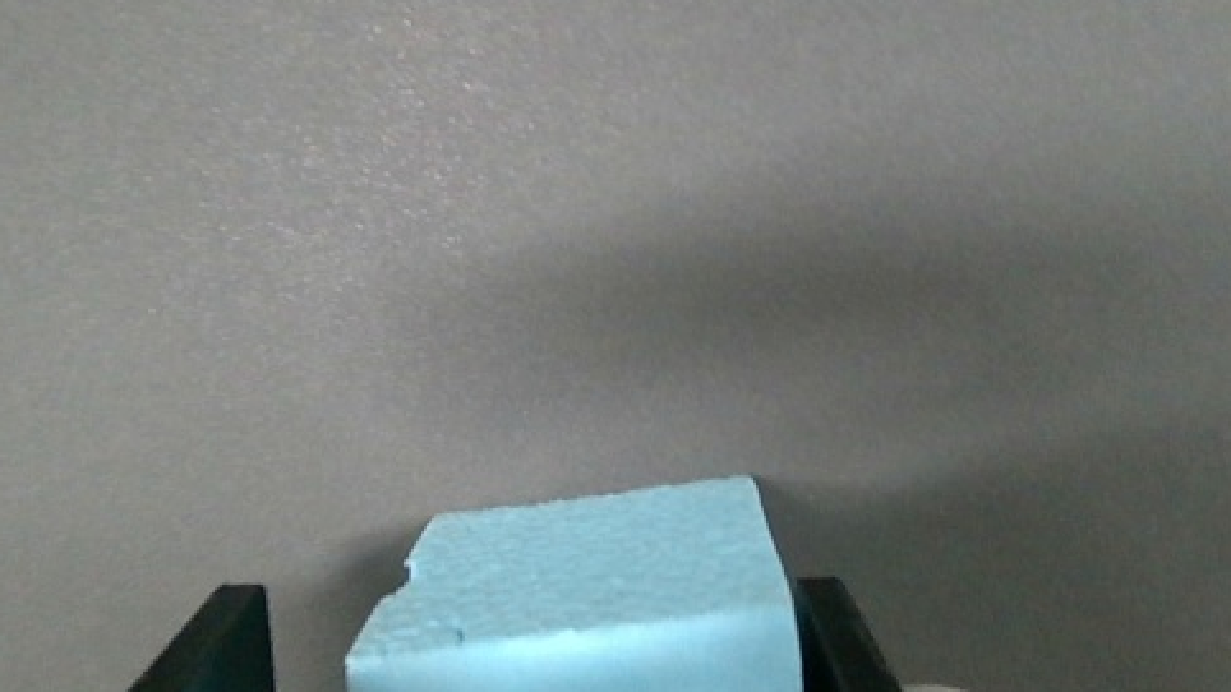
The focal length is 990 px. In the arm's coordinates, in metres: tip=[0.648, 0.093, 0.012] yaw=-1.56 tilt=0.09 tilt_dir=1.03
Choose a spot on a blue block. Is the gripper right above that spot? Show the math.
Blue block: pixel (586, 690)
Going straight down, the gripper lands at: (535, 653)
Error right in the image ≈ 0.012 m
Error up in the image ≈ 0.014 m (measured in the arm's xy plane; from this camera angle, the point appears below the landing spot)
Image right, in the arm's axes = (cos(yaw), sin(yaw)) = (cos(-1.56), sin(-1.56)) = (0.011, -1.000)
Image up, in the arm's axes = (-sin(yaw), cos(yaw)) = (1.000, 0.011)
Move = error right · image right + error up · image up = 0.012 · (0.011, -1.000) + 0.014 · (1.000, 0.011) = (0.014, -0.012) m
New position = tip + move = (0.648, 0.093) + (0.014, -0.012) = (0.662, 0.081) m
Distance to move = √(0.014² + (-0.012)²) = 0.018 m
Lined up (within 0.02 m)? 0.018 < 0.02, so yes
